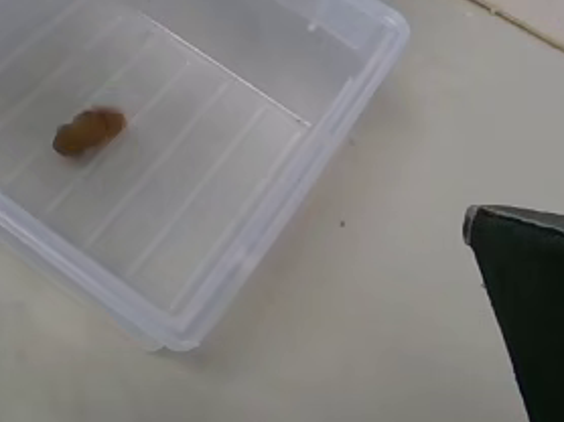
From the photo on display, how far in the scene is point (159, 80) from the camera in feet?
0.753

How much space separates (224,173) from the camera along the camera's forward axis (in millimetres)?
218

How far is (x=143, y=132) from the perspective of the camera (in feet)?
0.712

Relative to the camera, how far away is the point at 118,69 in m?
0.226

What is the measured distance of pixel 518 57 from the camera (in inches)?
11.56

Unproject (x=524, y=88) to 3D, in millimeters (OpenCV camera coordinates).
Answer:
(82, -43, 285)

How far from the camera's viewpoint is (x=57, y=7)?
230 millimetres

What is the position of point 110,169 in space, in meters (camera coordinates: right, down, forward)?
(-0.045, -0.011, 0.207)

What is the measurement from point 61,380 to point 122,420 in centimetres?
1.6

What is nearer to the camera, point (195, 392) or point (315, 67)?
point (195, 392)

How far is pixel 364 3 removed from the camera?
0.825 feet

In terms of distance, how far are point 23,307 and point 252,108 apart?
0.297 ft

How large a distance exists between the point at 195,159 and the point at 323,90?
0.168 ft

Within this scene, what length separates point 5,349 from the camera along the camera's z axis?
0.174 meters

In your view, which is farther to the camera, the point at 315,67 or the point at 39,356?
the point at 315,67

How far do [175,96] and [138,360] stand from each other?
0.080 metres

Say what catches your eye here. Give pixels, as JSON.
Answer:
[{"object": "clear box", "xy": [201, 169]}]
